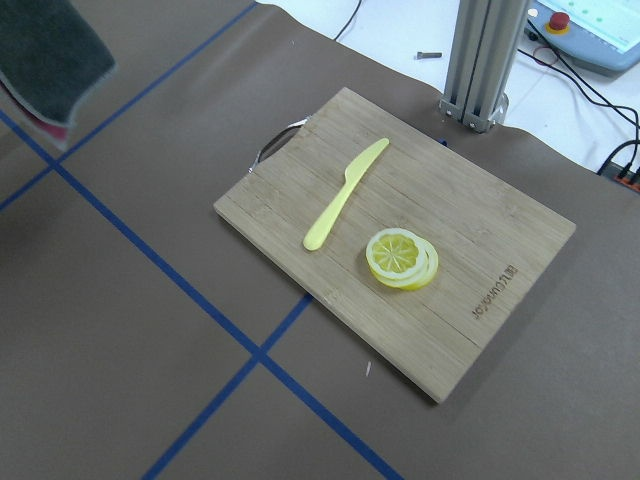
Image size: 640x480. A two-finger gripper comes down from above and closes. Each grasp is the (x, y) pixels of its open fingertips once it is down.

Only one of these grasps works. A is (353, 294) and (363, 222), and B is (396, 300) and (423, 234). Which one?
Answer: B

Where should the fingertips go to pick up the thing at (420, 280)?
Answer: [[358, 258], [445, 268]]

